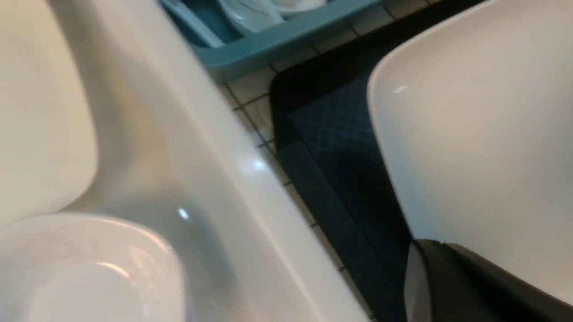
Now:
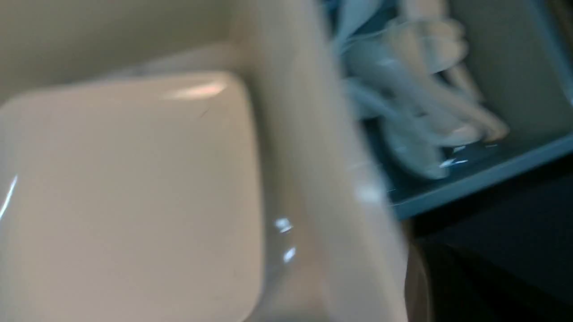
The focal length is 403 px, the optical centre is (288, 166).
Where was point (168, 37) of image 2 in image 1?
out of view
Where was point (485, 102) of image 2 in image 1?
out of view
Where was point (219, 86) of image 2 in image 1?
out of view
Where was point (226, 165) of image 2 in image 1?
[32, 52]
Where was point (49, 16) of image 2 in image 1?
out of view
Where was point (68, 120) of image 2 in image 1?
out of view
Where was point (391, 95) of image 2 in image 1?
out of view
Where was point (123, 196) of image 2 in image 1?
out of view
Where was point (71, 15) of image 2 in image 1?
out of view
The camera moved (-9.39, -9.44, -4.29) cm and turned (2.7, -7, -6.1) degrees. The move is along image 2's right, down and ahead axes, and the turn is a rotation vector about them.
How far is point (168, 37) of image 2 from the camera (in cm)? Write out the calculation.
Match in image 1: out of view, so can't triangulate
Depth by eye: about 40.1 cm
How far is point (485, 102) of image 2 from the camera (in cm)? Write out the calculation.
Match in image 1: out of view, so can't triangulate
Depth by eye: about 43.3 cm
